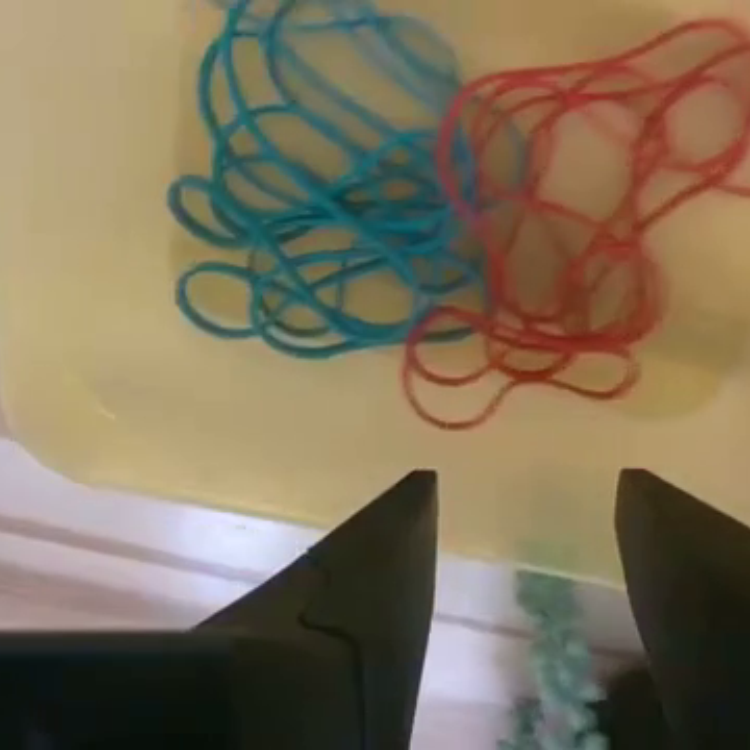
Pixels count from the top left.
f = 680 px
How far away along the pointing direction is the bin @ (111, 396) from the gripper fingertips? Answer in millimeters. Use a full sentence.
To be level with the bin @ (111, 396), the gripper must still advance 103 mm.
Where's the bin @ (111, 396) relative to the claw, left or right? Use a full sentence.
To center on the bin @ (111, 396), the arm must translate left.
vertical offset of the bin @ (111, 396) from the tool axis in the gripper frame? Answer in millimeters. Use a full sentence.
The gripper's vertical error to the bin @ (111, 396), expressed in its own frame, is 25 mm down.
